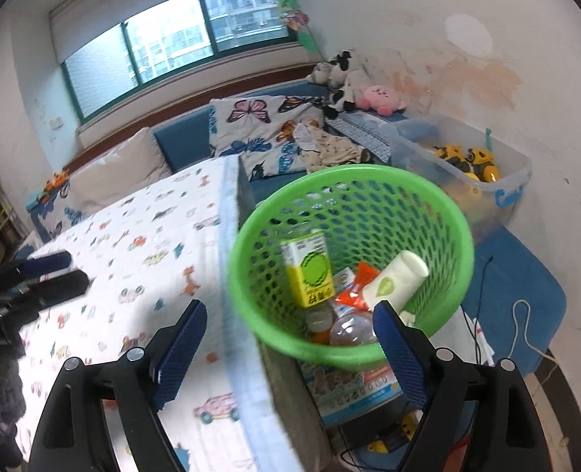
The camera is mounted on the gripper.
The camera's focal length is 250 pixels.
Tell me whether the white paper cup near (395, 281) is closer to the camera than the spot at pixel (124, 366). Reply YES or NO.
NO.
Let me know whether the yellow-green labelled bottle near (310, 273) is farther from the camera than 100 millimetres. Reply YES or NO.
YES.
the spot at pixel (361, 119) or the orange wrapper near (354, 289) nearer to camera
The orange wrapper near (354, 289).
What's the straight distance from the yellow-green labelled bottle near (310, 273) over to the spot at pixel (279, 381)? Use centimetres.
16.2 centimetres.
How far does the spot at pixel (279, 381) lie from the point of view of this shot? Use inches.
7.7 inches.
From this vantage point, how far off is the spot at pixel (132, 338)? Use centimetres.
24.2 centimetres.
